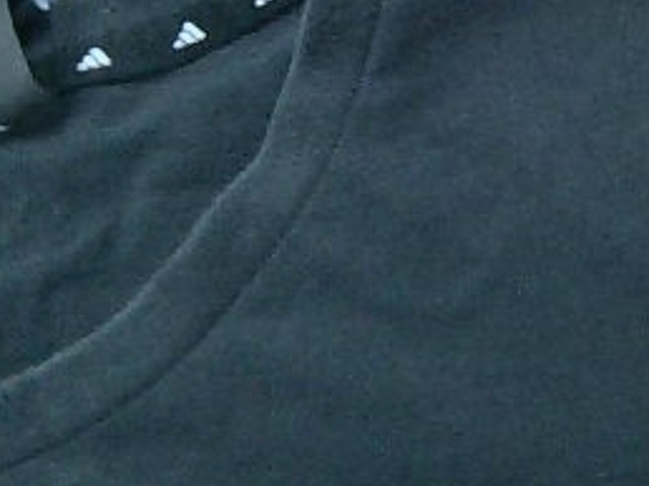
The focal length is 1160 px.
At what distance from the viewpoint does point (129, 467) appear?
226mm

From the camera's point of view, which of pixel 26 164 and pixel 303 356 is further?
pixel 26 164

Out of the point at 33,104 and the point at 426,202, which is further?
the point at 33,104

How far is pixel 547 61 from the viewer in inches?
8.62

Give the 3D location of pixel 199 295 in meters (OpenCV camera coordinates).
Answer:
(-0.023, 0.010, 0.227)

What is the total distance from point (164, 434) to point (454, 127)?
7.8cm

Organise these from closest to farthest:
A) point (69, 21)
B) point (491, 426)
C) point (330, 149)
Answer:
point (491, 426) < point (330, 149) < point (69, 21)

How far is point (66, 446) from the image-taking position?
0.230 m

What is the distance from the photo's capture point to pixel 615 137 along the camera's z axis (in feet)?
0.695

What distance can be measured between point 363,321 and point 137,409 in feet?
0.148

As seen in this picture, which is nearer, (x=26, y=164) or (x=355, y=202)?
(x=355, y=202)

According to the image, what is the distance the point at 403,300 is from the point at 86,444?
2.53 inches

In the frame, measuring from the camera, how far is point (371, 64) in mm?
228

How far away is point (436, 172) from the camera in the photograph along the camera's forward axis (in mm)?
222

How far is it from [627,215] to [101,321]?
103 millimetres

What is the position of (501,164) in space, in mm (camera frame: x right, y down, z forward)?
(33, -14, 218)

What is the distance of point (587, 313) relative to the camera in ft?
0.678

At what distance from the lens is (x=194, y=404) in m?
0.225

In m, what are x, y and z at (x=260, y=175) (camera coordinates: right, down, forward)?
(-0.012, -0.013, 0.230)

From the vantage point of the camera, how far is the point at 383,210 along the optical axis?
0.223 m

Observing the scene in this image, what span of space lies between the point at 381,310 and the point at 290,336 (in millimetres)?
17

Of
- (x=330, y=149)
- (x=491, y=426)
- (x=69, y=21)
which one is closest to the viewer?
(x=491, y=426)

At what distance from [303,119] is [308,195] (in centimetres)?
1.5
